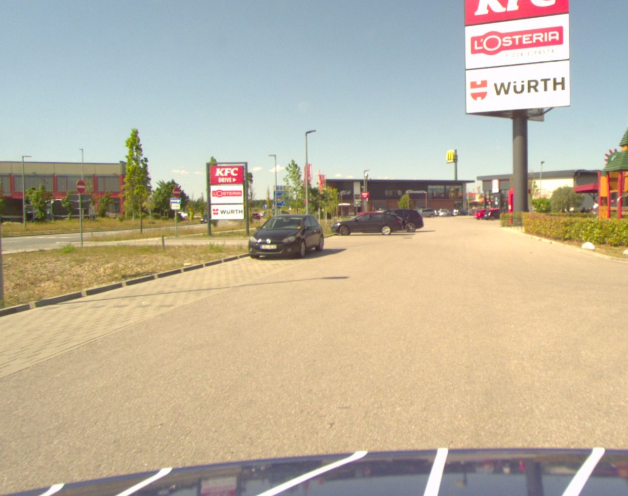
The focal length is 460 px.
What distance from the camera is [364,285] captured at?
10545mm

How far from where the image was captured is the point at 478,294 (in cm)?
855

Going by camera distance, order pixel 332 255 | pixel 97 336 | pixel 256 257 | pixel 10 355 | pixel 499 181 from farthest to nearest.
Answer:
pixel 499 181
pixel 332 255
pixel 256 257
pixel 97 336
pixel 10 355

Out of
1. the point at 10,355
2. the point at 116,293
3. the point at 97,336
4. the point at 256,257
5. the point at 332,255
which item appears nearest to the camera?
the point at 10,355

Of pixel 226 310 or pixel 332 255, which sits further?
pixel 332 255

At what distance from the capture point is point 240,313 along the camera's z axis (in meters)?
8.40

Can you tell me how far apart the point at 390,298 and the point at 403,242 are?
1536 cm

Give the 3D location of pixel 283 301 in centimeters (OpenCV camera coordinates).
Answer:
(-43, 99, 917)

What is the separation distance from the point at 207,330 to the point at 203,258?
1114 centimetres

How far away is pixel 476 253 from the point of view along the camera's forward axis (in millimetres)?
16109

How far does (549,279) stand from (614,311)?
3295 mm

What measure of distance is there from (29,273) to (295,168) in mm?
22741

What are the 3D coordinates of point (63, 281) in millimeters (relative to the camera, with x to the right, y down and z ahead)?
(-7093, 927, 16682)

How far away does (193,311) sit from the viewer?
8.91 metres

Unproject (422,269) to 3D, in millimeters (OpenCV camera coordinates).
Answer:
(3092, 606, 12684)

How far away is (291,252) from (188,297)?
6030mm

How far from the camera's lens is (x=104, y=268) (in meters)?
17.1

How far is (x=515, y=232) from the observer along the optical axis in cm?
2782

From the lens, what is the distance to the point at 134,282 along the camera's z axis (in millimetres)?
13302

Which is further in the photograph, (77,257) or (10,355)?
(77,257)

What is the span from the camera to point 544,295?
799 cm

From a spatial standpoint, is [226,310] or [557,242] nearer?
[226,310]

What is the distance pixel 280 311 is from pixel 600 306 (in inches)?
212
